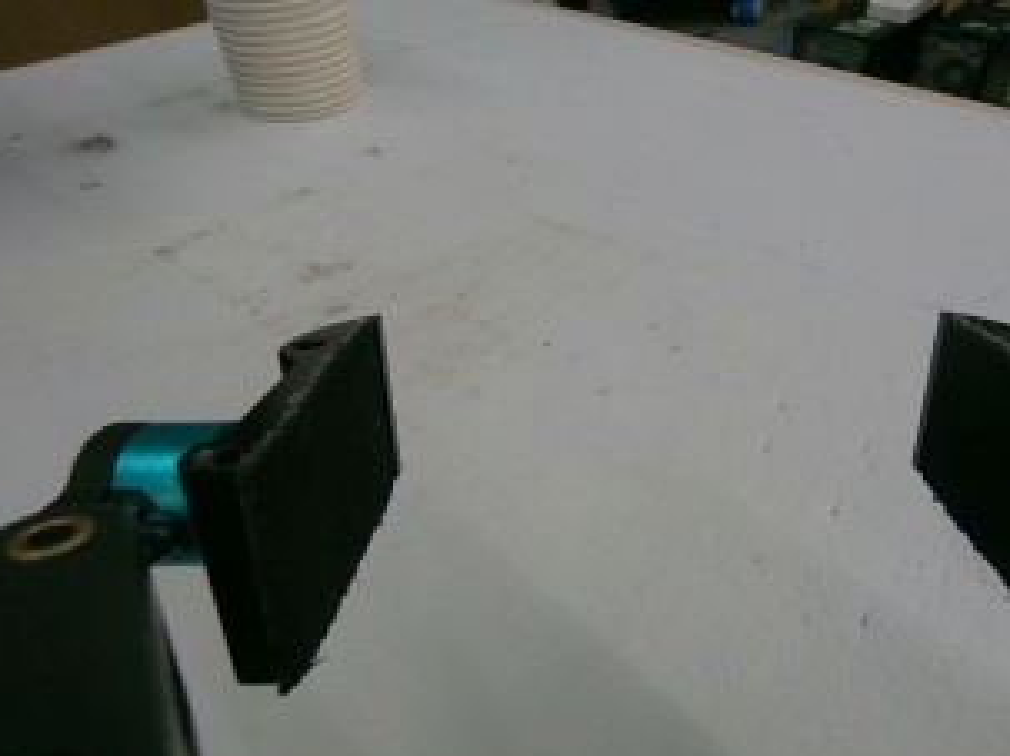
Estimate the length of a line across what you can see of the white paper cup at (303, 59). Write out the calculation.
Real size ≈ 6.8 cm
Endpoints: (228, 59), (358, 59)
Size in pixels = 358 - 228 = 130 px
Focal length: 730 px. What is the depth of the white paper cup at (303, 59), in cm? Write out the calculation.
Depth = focal length · real size / size in pixels = 730 · 6.8 / 130 = 38.2 cm
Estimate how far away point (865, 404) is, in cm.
22.7
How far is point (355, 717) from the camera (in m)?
0.158
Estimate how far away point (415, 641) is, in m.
0.171
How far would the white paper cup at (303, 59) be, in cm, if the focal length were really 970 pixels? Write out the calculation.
Depth = focal length · real size / size in pixels = 970 · 6.8 / 130 = 50.7 cm
